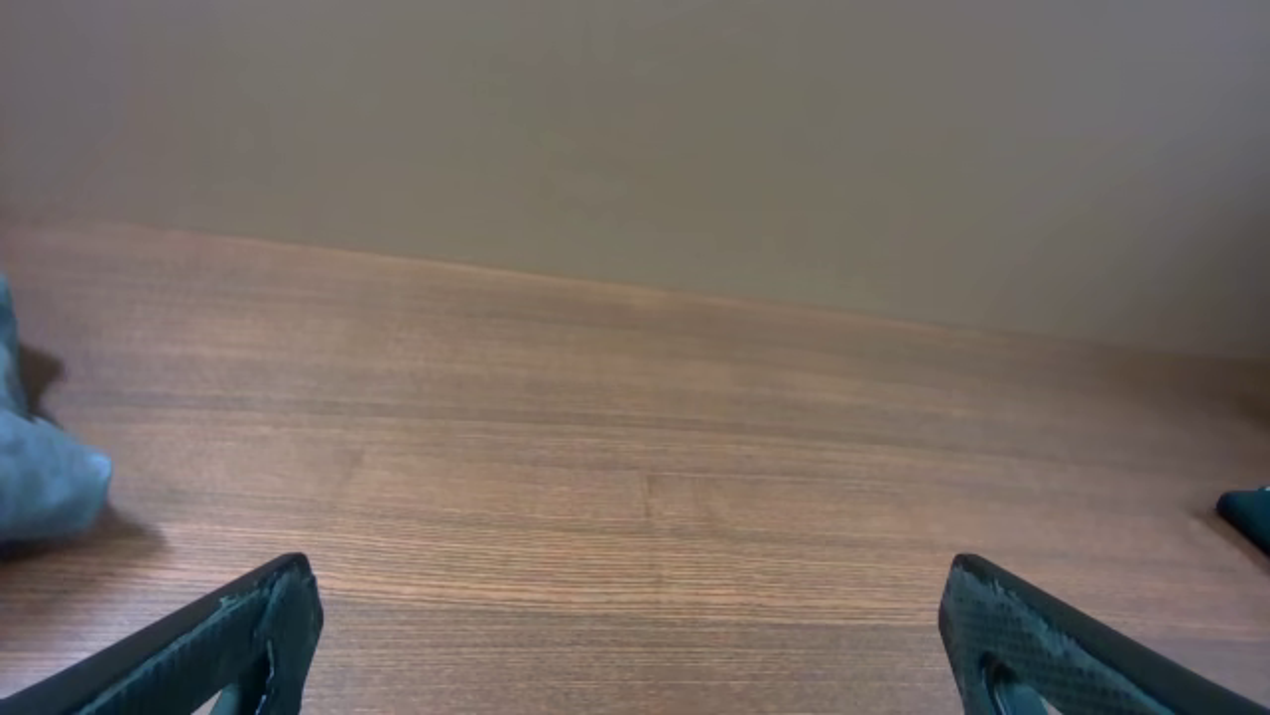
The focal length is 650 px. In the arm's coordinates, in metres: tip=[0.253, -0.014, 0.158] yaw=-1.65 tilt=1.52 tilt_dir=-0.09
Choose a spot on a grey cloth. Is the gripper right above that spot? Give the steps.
Grey cloth: pixel (54, 473)
Spot straight below the gripper: below the picture
Error right in the picture ≈ -0.208 m
Error up in the picture ≈ 0.131 m
Picture right, in the arm's axes = (cos(yaw), sin(yaw)) = (cos(-1.65), sin(-1.65)) = (-0.079, -0.997)
Picture up, in the arm's axes = (-sin(yaw), cos(yaw)) = (0.997, -0.079)
Move = error right × picture right + error up × picture up = -0.208 × (-0.079, -0.997) + 0.131 × (0.997, -0.079) = (0.147, 0.197) m
New position = tip + move = (0.253, -0.014) + (0.147, 0.197) = (0.400, 0.183) m
Distance to move = √(0.147² + 0.197²) = 0.246 m
Lined up (within 0.02 m)? 0.246 ≥ 0.02, so no
